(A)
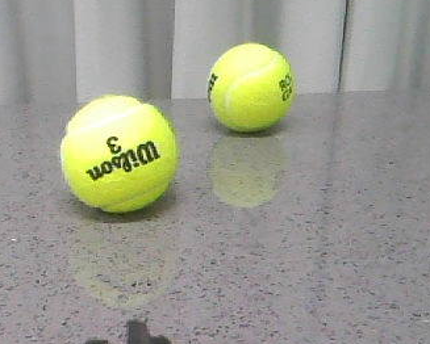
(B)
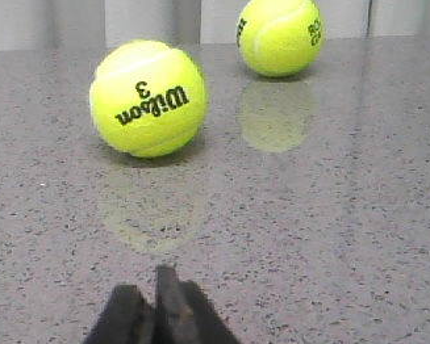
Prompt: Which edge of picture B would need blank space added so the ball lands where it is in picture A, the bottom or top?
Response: top

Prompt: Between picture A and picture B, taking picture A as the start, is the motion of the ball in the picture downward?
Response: no

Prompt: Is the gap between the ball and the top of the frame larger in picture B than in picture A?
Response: no

